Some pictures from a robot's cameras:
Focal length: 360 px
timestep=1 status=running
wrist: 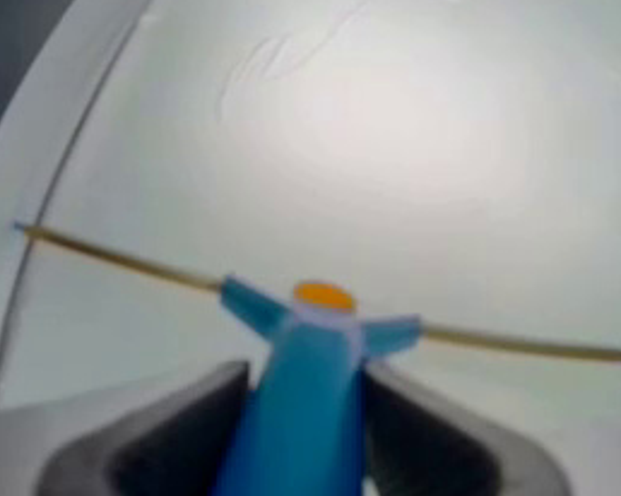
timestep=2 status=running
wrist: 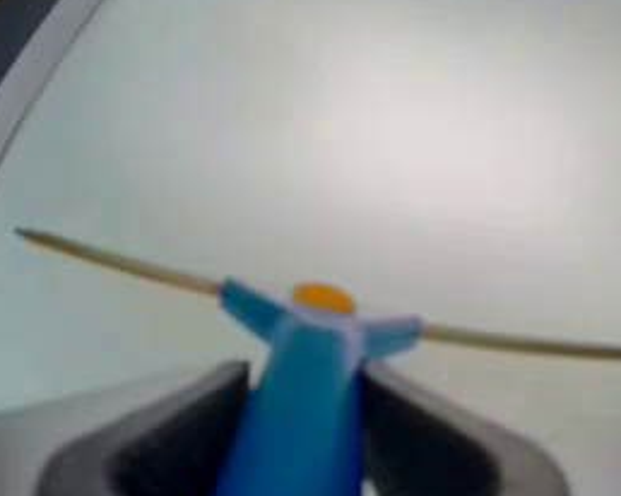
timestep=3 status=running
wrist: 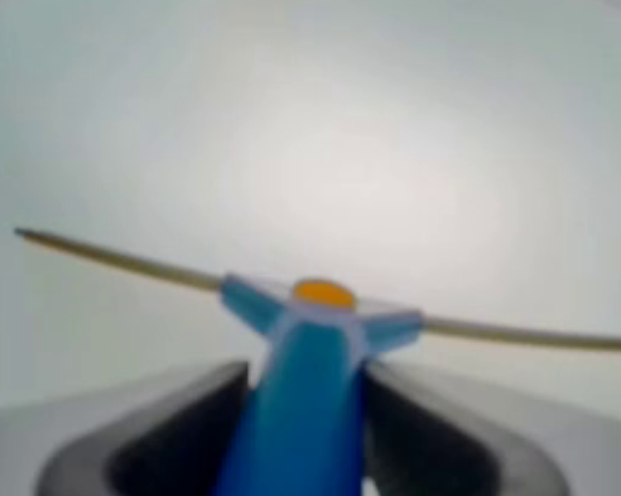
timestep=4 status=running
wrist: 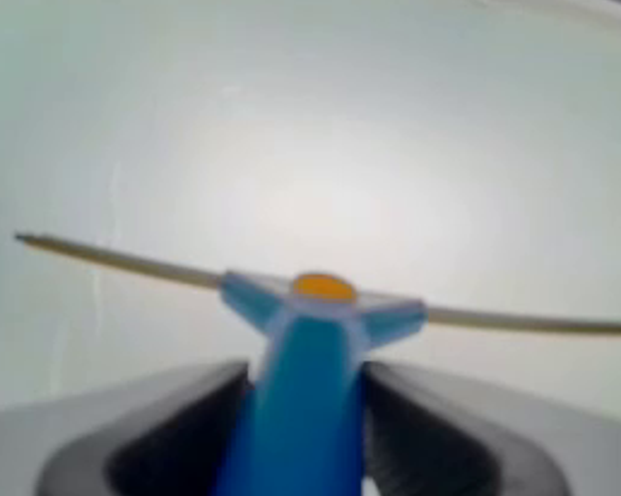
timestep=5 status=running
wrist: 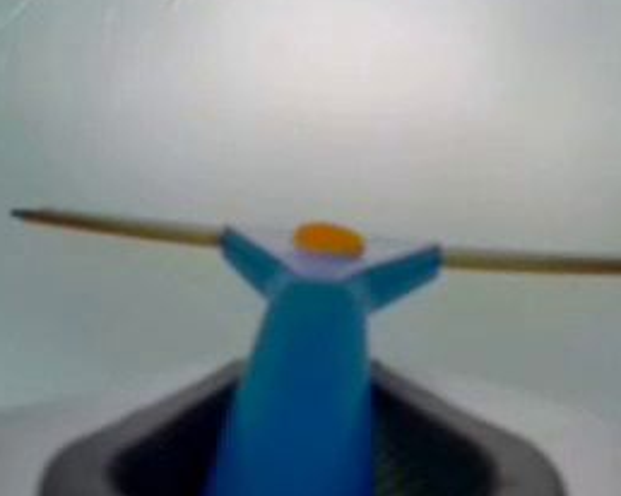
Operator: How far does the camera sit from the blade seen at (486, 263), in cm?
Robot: Roughly 16.1 cm
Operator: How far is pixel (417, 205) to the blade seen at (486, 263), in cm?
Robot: Roughly 4.3 cm
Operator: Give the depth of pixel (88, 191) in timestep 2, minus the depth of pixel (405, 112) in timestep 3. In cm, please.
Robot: 10.2 cm
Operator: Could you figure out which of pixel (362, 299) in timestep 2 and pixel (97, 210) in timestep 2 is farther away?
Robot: Pixel (97, 210) in timestep 2
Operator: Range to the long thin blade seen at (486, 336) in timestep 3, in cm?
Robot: Roughly 17.7 cm
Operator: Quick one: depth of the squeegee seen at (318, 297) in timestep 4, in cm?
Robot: Roughly 12.6 cm
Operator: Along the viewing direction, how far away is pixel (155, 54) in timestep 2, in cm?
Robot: Roughly 36.3 cm
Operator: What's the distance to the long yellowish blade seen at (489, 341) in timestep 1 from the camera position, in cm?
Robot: Roughly 17.8 cm
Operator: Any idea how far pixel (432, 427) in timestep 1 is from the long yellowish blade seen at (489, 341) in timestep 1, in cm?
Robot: Roughly 11.6 cm
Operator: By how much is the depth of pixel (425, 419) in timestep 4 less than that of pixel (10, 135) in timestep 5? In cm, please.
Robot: 10.8 cm
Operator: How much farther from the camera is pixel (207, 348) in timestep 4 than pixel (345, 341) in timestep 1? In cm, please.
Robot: 5.4 cm
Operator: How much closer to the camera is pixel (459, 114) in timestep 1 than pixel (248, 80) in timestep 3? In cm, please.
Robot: 4.3 cm
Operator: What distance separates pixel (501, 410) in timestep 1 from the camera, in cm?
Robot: Roughly 17.4 cm
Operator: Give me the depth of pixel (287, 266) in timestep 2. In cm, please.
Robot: Roughly 27.0 cm
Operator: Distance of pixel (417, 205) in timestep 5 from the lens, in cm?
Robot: Roughly 16.3 cm
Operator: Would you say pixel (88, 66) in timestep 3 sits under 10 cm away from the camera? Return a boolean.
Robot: False
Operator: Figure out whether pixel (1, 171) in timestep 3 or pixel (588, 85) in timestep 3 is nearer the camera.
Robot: Pixel (1, 171) in timestep 3
